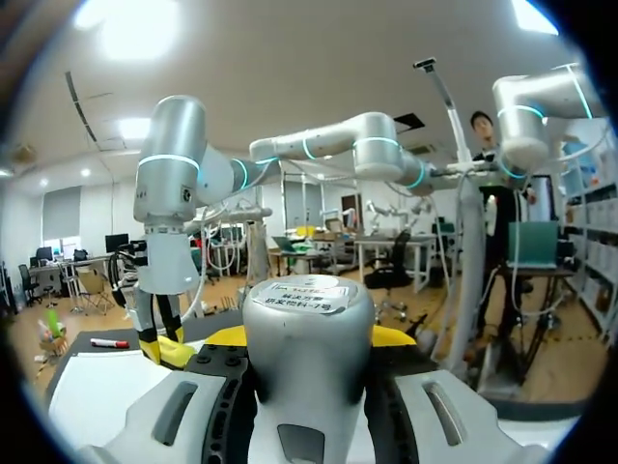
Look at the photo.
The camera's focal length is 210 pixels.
**Question:** I'm checking: point (310, 168) further than 2.3 m from the camera?
**Answer:** Yes.

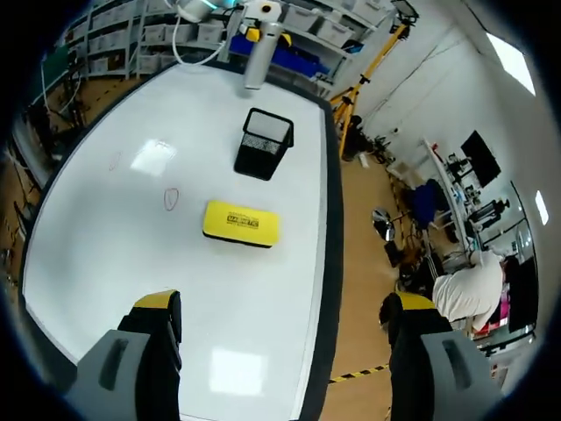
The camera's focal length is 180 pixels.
**Question:** I'm checking: point (260, 252) further than 0.2 m from the camera?
**Answer:** Yes.

